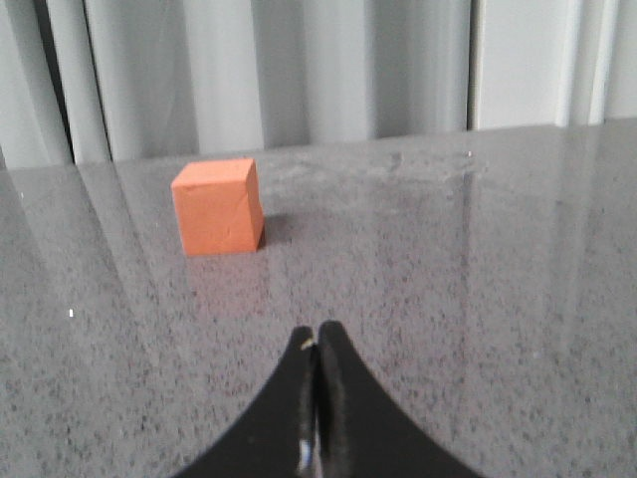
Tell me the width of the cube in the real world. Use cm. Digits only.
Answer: 6.6
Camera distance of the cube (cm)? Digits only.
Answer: 37.0
